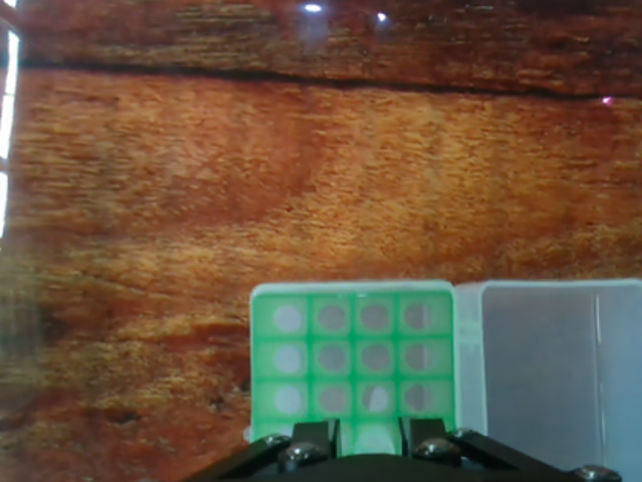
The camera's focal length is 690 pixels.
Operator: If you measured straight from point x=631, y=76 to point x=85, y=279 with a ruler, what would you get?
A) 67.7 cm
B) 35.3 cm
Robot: B)
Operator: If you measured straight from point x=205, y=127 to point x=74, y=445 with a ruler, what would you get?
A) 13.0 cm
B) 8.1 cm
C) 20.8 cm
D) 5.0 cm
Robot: C)
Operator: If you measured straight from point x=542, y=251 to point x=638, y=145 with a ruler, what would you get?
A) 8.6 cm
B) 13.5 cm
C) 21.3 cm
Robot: A)
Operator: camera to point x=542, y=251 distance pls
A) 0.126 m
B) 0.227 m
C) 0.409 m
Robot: C)
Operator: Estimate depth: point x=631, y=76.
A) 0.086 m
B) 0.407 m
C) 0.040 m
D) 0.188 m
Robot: B)
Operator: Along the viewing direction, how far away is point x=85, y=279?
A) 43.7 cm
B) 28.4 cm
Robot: A)
